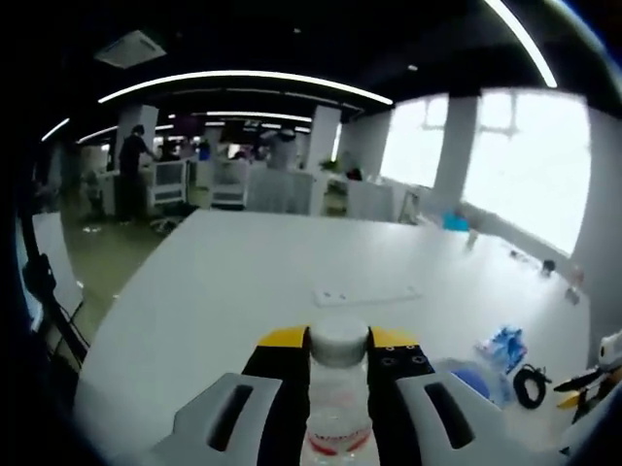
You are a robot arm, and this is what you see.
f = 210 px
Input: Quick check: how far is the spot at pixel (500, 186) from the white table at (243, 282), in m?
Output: 2.74 meters
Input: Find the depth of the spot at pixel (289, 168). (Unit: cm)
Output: 246 centimeters
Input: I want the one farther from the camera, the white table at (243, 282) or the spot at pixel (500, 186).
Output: the spot at pixel (500, 186)
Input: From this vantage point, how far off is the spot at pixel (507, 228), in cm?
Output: 172 centimeters
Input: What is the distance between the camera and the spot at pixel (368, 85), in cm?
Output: 334 centimeters
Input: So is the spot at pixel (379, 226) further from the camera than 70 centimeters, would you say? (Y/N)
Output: Y
